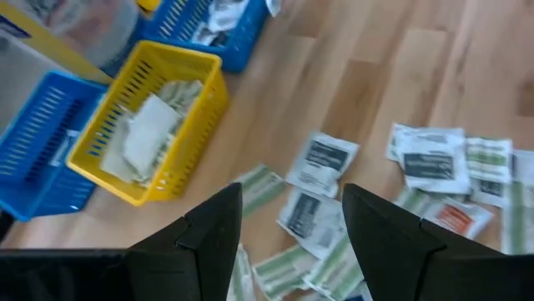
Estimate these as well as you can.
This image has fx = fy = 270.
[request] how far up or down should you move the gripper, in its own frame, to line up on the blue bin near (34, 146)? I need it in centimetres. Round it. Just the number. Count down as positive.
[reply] 5
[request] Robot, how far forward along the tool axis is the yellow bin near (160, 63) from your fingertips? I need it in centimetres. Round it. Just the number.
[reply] 23
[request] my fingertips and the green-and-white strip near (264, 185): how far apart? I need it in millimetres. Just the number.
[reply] 147
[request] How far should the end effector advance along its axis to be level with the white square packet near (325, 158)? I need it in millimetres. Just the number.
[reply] 135
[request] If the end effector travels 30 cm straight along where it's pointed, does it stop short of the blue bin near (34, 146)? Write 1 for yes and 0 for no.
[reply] 0
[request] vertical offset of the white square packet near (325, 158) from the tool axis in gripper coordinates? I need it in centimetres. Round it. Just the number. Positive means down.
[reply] 3
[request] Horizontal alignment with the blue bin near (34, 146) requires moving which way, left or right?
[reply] left
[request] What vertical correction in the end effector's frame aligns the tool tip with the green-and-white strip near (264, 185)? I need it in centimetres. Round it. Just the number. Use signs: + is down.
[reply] 6
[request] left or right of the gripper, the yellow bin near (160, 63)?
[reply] left
